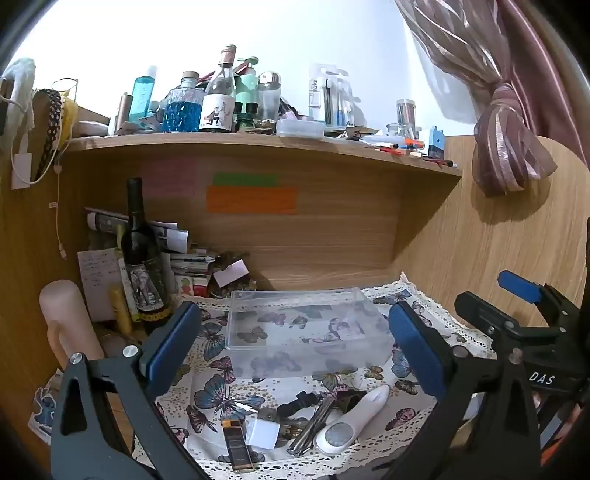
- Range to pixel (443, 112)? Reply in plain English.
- In this image, the depth of pixel (443, 112) is roughly 44.3 cm.
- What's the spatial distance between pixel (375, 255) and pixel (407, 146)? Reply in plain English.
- The real-world distance between pixel (375, 255) and pixel (407, 146) is approximately 36.0 cm.
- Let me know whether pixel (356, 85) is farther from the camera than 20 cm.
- Yep.
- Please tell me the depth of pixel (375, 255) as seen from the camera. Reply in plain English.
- The distance between the camera and pixel (375, 255) comes out to 63.3 cm.
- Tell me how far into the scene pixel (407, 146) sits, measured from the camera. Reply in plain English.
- Measured from the camera, pixel (407, 146) is 34.5 cm away.
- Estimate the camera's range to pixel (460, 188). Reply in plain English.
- Pixel (460, 188) is at a depth of 39.2 cm.
